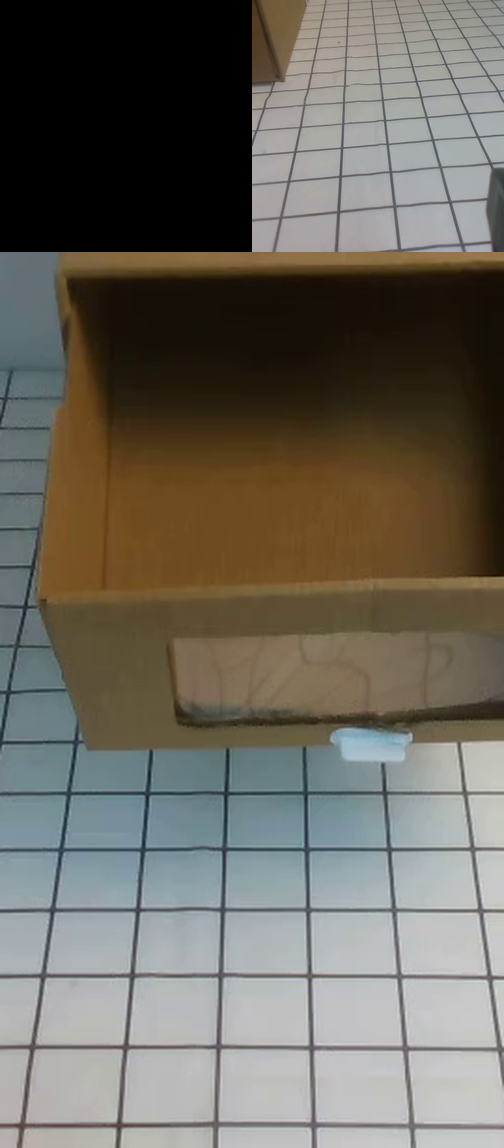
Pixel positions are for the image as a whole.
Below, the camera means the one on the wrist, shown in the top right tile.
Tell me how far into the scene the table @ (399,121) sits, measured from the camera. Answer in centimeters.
It's about 36.1 cm away.

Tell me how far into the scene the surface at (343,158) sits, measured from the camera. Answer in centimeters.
It's about 32.0 cm away.

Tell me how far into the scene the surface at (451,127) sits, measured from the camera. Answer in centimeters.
It's about 34.6 cm away.

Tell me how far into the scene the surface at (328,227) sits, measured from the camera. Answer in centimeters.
It's about 26.0 cm away.

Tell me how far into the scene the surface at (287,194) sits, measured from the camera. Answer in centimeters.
It's about 28.9 cm away.

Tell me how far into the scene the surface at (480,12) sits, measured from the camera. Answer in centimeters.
It's about 59.5 cm away.

